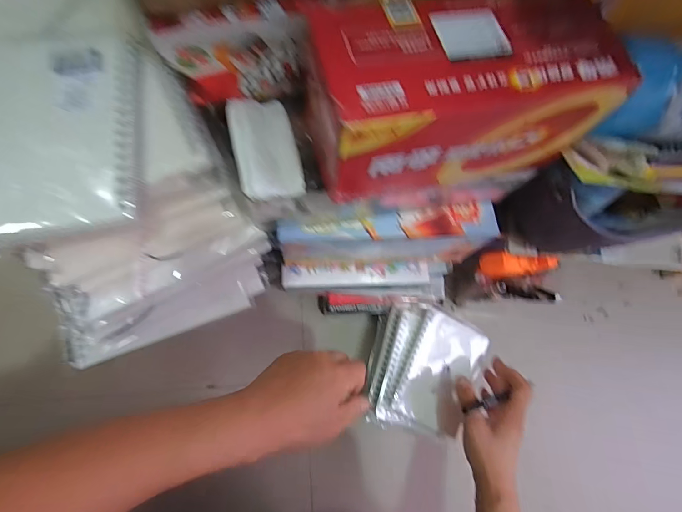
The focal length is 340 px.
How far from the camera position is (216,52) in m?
0.236

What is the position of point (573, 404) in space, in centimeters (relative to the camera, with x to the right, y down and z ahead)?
(60.9, 38.9, 92.4)

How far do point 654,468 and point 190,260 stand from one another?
3.442 feet

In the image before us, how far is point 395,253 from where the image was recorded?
1.378 feet

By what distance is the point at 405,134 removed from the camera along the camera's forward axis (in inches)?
7.59

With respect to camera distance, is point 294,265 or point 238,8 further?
point 294,265

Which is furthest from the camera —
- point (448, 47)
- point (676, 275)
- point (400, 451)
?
point (676, 275)

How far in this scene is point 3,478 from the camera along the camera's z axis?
7.28 inches

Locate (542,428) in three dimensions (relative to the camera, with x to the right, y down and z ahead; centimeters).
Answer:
(56.5, 48.3, 99.1)

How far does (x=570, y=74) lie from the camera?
0.675 ft

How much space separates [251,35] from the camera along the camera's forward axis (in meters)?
0.230

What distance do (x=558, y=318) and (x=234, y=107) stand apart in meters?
0.624

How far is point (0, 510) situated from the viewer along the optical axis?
179mm

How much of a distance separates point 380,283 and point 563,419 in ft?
2.823

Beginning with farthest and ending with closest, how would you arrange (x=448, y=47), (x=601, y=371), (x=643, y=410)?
(x=601, y=371) > (x=643, y=410) > (x=448, y=47)

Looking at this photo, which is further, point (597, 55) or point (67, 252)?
point (67, 252)

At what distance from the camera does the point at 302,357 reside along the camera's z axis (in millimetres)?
311

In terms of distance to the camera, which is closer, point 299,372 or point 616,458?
point 299,372

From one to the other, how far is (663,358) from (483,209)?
681 mm

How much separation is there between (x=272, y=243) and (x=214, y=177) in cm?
8.7

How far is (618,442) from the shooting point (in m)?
0.840

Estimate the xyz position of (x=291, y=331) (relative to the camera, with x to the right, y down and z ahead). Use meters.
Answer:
(-0.081, 0.122, 0.559)

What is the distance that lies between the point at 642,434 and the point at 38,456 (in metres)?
1.081
